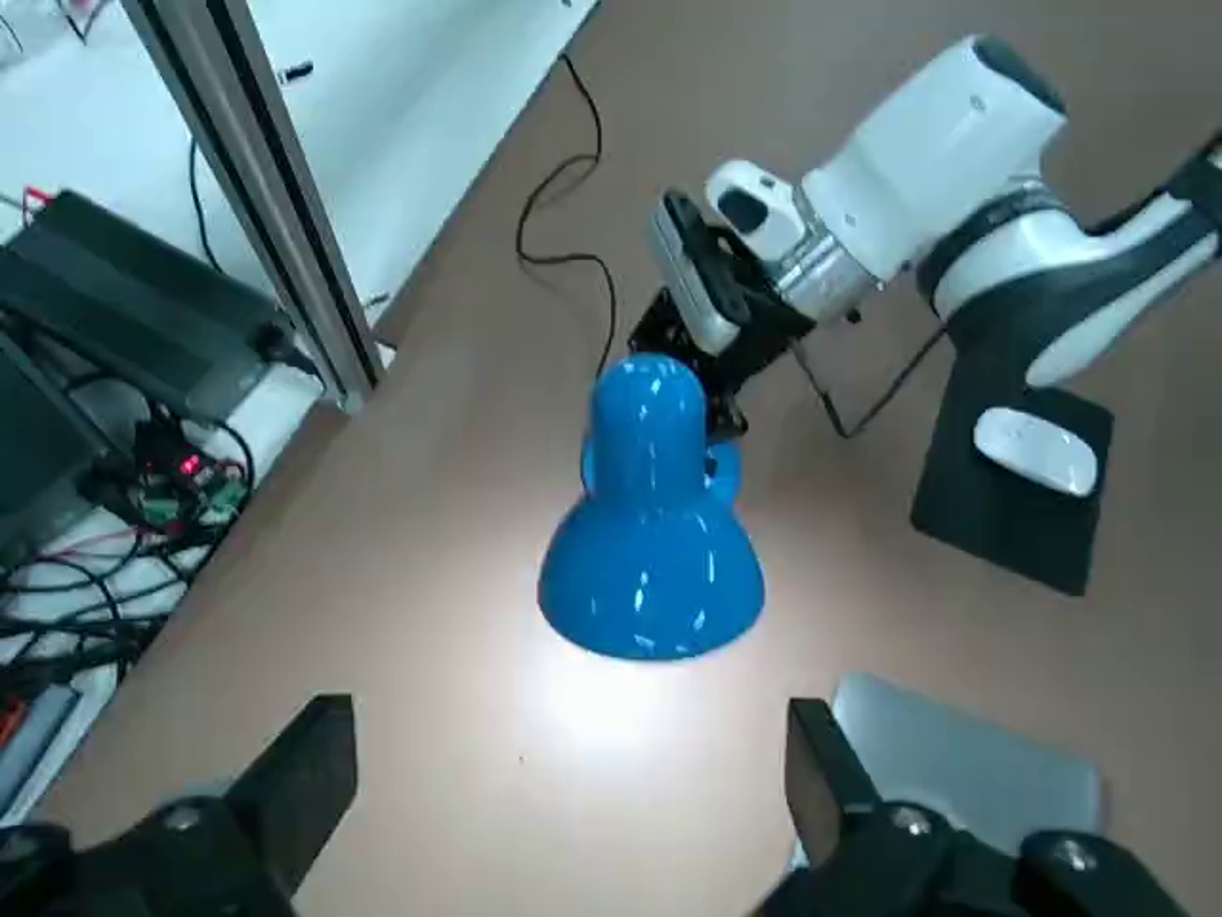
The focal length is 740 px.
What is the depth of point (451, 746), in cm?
55.6
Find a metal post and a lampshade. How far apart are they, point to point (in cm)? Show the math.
Metal post: at (270, 193), depth ≈ 43.0 cm
Lampshade: at (650, 516), depth ≈ 32.7 cm
Difference across the image ≈ 28.3 cm
Depth difference = 43.0 − 32.7 = 10.3 cm
Straight-line distance = √(difference across the image² + depth difference²) = √(28.3² + 10.3²) = 30.1 cm
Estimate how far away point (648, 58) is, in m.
0.882
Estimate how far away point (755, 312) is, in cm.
47.0
